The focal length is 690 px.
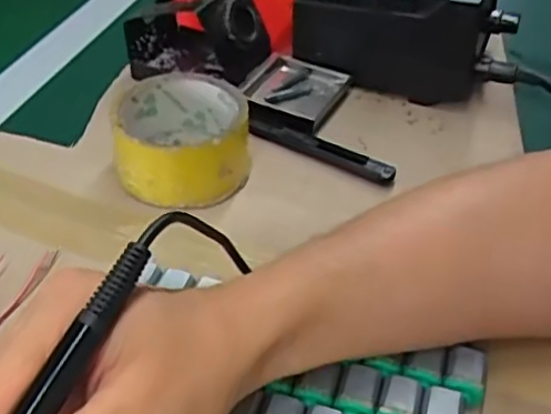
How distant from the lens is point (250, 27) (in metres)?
0.498

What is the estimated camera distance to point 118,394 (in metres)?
0.231

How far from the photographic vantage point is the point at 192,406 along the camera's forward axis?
0.249 metres

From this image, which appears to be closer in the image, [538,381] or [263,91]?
[538,381]

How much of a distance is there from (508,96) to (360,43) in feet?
0.382

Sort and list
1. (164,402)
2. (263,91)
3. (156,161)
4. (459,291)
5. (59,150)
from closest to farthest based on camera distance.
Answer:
(164,402) < (459,291) < (156,161) < (59,150) < (263,91)

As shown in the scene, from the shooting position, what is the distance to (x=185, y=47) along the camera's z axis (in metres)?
0.554

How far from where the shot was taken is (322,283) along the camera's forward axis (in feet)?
0.963

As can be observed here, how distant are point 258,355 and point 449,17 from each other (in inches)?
11.80

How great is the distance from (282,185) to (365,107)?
0.408 feet

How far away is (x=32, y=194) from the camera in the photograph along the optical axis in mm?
429

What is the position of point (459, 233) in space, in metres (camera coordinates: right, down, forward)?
(0.085, 0.012, 0.321)

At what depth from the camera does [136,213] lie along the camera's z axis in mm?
426

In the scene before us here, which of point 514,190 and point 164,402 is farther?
point 514,190

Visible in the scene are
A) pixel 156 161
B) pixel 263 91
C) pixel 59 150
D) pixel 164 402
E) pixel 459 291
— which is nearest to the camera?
pixel 164 402

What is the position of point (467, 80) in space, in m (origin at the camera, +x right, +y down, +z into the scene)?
(0.141, -0.093, 0.507)

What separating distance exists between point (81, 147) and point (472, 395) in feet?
0.954

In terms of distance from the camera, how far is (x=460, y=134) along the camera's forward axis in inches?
20.32

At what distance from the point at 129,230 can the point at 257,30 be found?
18.6 centimetres

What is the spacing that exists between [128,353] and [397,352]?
0.465 ft

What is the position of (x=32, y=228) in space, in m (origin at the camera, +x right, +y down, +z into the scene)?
(-0.144, 0.012, 0.414)

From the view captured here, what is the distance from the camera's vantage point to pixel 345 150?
470 mm

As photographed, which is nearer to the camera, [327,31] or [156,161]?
[156,161]
